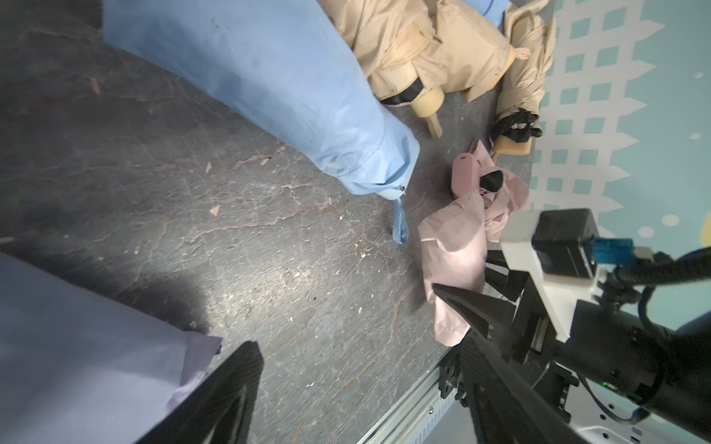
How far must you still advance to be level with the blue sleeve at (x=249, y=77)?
67 millimetres
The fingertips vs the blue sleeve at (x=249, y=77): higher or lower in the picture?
lower
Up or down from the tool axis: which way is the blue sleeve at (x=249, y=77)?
up
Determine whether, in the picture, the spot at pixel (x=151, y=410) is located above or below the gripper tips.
below
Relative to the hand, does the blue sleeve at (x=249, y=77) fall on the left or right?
left
